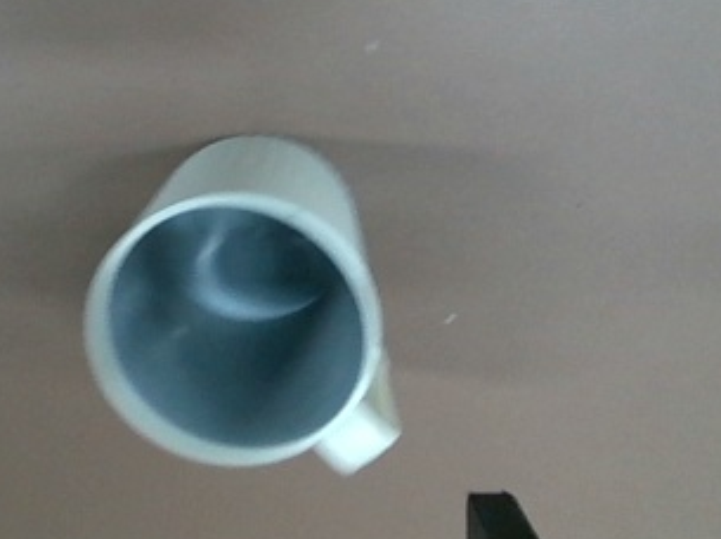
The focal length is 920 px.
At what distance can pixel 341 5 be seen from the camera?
1.067 feet

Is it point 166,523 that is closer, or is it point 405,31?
point 405,31

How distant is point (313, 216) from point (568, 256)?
135mm

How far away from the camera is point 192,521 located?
0.400 meters

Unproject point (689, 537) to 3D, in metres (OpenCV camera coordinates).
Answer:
(0.135, 0.110, 0.408)

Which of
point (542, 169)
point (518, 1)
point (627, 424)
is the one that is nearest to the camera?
point (518, 1)

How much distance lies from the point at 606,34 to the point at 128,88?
0.577 feet

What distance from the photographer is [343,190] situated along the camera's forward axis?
33.8 centimetres

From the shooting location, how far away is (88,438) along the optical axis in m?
0.384

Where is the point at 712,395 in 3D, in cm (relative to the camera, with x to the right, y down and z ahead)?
(13.8, 4.9, 38.5)

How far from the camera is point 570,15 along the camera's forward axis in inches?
12.98

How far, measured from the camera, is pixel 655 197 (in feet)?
1.165

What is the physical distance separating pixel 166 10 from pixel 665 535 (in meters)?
0.295

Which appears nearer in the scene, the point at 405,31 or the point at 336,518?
the point at 405,31

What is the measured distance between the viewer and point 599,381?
38.2cm

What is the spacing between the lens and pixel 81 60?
0.328m

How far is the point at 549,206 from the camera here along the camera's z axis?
0.355 m

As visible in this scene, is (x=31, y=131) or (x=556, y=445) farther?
(x=556, y=445)

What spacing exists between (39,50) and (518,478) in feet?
0.847

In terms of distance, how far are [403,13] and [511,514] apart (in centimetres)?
22.2

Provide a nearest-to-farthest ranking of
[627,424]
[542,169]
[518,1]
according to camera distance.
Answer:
[518,1] → [542,169] → [627,424]

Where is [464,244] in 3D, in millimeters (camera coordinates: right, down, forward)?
(39, -10, 359)

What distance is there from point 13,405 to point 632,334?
0.253m
